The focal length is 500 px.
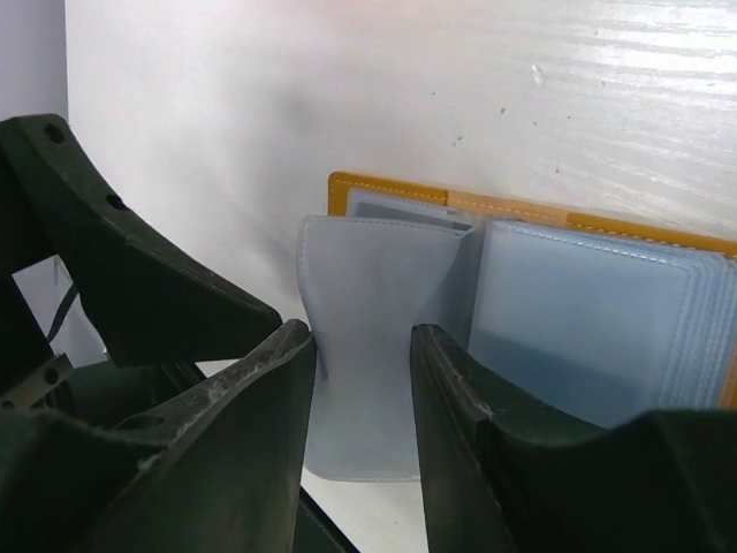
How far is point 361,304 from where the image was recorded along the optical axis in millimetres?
142

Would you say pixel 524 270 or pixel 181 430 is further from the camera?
pixel 524 270

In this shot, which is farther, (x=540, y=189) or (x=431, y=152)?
(x=431, y=152)

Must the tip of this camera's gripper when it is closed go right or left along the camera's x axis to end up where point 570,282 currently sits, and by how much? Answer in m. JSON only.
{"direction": "right", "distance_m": 0.058}

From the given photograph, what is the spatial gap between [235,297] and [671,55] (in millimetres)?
147

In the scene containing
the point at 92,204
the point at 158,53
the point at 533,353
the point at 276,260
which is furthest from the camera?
the point at 158,53

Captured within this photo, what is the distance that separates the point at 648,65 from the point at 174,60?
0.277 m

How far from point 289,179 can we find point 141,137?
18.9 centimetres

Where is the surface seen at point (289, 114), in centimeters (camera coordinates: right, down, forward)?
(-3.6, -7.5, 22.9)

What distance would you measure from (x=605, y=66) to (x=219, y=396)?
0.125 metres

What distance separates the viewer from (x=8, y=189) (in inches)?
6.76

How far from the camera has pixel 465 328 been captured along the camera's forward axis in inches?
6.04

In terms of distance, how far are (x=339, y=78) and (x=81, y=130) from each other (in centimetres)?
37.5

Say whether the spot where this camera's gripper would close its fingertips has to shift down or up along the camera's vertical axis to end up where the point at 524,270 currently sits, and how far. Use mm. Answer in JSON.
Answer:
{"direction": "up", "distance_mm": 19}

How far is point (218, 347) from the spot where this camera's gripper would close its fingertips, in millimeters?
65

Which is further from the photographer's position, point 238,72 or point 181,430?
point 238,72

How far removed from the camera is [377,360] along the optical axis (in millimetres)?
147

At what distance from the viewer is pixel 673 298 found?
0.120 meters

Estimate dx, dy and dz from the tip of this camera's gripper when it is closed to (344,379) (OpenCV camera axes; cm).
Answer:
(-0.5, 1.3, 0.0)

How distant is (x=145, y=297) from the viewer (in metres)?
0.182

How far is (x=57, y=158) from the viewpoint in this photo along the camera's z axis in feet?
0.572

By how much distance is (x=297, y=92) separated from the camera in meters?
0.223

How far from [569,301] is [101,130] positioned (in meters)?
0.424

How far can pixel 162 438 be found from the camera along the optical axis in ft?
0.207

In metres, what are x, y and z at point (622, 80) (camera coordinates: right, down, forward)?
(0.066, -0.051, 0.127)

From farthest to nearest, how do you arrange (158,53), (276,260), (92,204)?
(158,53), (276,260), (92,204)

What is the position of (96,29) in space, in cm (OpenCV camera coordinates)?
(-22.2, -20.1, 39.9)
